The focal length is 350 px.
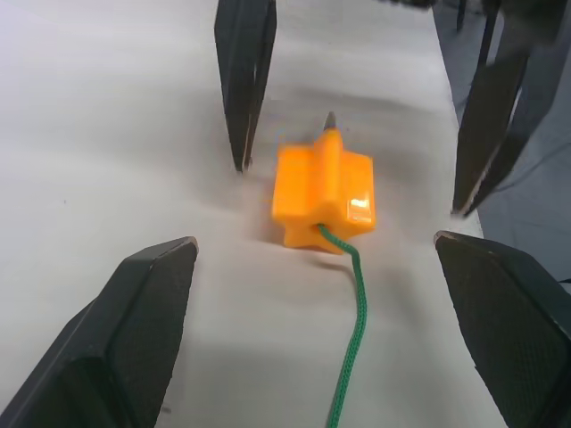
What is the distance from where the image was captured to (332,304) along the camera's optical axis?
0.113 meters

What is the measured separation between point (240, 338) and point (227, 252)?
2.9cm

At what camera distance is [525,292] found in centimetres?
6.4

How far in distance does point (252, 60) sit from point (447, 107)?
0.120m

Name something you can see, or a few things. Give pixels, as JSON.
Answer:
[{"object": "green lace", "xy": [354, 349]}]

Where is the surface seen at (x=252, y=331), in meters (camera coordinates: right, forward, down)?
(-0.010, 0.105, 0.036)

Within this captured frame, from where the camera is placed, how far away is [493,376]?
0.071 m

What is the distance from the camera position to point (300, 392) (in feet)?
0.320

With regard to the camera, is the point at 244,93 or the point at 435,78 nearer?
the point at 244,93

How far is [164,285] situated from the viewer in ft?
0.251

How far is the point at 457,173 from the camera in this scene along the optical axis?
0.118 metres

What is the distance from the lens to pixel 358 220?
104mm

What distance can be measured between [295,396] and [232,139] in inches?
3.05

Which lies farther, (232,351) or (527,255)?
(232,351)

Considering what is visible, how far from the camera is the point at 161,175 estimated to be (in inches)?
5.26

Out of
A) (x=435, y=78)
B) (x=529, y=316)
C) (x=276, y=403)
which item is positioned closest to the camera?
(x=529, y=316)

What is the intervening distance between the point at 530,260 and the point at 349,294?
0.181 feet

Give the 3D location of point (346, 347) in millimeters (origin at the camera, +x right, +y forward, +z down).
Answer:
(19, 106, 41)
